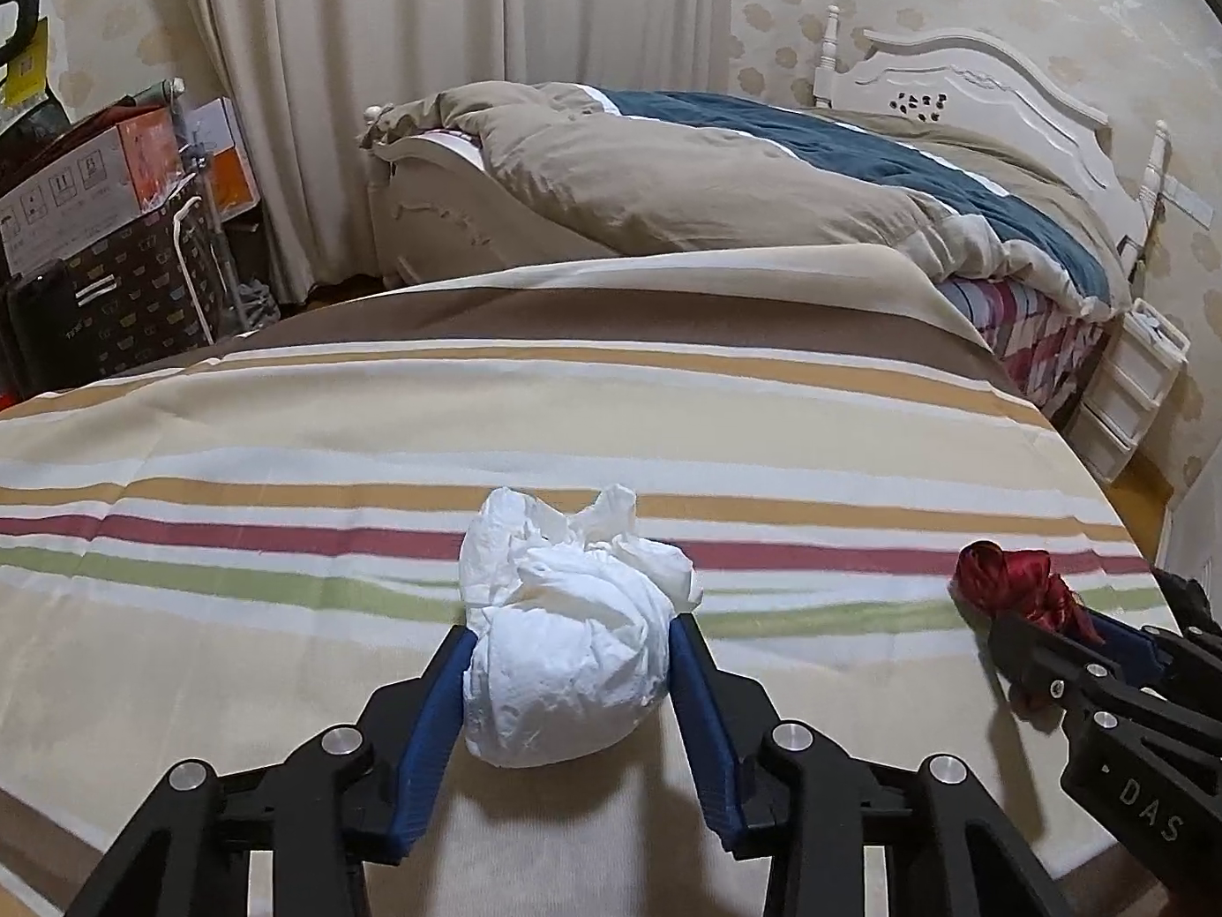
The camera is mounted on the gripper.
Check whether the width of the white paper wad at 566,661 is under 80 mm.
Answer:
Yep.
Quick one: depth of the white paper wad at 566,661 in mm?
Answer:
96 mm.
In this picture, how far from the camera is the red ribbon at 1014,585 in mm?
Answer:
124 mm.
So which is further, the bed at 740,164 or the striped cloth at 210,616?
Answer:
The bed.
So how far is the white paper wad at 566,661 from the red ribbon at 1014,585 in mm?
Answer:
142 mm.
